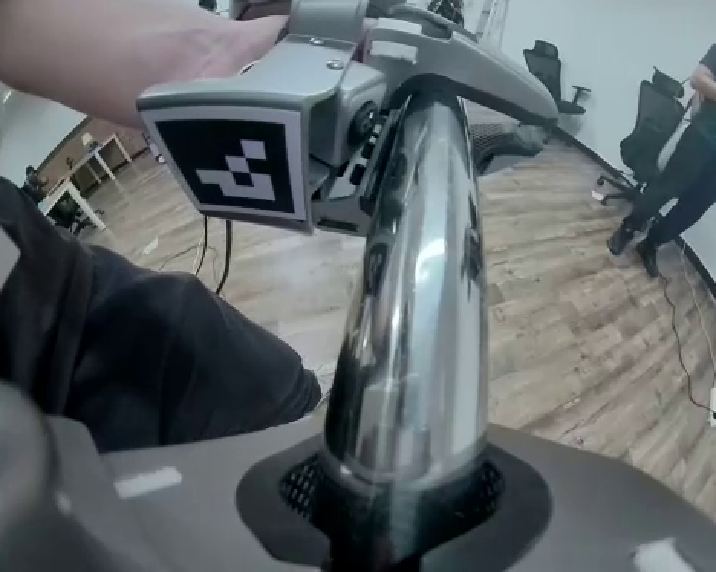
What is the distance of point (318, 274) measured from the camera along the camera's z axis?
107.5 cm

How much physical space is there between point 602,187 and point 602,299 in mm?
1380

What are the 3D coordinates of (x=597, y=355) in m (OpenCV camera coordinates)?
(0.996, 0.287, 0.636)

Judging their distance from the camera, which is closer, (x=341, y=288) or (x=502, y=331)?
(x=502, y=331)

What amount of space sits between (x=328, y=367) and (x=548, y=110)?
874 millimetres

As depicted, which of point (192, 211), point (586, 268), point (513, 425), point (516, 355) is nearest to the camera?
point (513, 425)

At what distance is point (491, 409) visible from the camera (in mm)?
645

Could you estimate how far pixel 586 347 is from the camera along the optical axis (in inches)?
26.31

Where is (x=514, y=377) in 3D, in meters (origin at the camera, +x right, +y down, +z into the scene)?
(0.565, 0.334, 0.686)

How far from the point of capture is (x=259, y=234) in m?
1.304

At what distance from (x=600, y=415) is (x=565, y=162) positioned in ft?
7.105

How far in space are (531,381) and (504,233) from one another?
30.74 inches

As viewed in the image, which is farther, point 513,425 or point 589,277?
point 589,277

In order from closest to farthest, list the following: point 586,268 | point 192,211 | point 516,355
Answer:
point 516,355, point 586,268, point 192,211

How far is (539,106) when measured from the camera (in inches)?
3.60

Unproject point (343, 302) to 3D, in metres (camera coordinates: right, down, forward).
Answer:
(-0.062, 0.067, 0.974)

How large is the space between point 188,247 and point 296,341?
1.093 m

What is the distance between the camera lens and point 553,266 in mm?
912

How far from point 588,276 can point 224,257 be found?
1.982 metres

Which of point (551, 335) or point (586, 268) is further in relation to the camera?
point (586, 268)

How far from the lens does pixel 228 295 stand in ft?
3.576

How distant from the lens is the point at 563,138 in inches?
70.84

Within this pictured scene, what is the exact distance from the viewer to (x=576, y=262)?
90.3cm
